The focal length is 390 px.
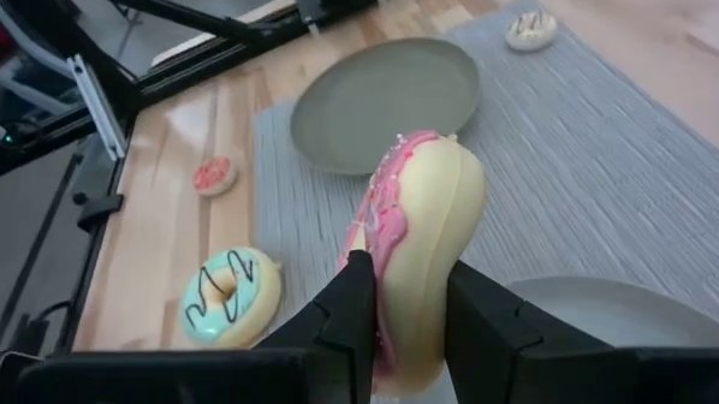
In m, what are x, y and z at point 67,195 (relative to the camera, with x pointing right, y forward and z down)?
(-1.614, 2.170, -0.037)

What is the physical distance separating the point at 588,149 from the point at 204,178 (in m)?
0.367

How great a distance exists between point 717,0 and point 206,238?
53.1 cm

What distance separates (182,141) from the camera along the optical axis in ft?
1.684

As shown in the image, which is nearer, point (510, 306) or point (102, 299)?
point (510, 306)

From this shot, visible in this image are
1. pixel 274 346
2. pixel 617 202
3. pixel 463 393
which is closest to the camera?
pixel 274 346

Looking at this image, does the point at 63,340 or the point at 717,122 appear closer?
the point at 717,122

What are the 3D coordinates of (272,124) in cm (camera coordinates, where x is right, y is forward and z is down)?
(-10.4, 46.8, -9.3)

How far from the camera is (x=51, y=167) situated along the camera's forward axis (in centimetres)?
243.1

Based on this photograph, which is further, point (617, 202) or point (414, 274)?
point (617, 202)

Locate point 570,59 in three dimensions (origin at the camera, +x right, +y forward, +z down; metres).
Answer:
(0.203, 0.368, -0.137)

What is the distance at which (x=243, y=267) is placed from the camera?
309 mm

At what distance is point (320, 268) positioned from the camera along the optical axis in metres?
0.321

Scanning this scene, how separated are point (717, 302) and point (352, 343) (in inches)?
10.14

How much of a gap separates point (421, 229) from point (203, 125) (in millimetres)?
494

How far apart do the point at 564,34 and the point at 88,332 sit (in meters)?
0.549

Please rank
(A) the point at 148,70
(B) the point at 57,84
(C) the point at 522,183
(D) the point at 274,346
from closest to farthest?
(D) the point at 274,346, (C) the point at 522,183, (A) the point at 148,70, (B) the point at 57,84

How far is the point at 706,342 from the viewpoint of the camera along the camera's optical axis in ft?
0.652

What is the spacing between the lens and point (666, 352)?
3.5 centimetres

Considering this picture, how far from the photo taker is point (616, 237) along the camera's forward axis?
0.255 m

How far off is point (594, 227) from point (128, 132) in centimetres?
60.0

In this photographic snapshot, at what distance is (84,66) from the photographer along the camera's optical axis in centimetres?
53.2

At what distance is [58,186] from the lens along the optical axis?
226.1 centimetres
